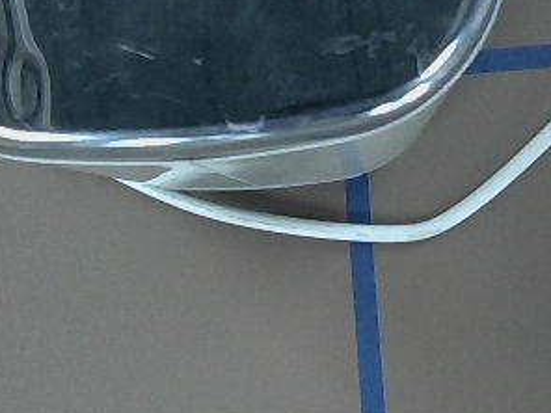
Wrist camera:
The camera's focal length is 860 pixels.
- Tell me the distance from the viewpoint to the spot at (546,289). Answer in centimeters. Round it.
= 36
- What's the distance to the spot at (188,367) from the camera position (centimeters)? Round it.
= 38
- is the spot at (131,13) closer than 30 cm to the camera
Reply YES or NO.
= YES
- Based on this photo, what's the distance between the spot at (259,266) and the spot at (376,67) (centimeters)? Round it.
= 20
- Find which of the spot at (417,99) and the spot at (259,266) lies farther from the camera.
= spot at (259,266)
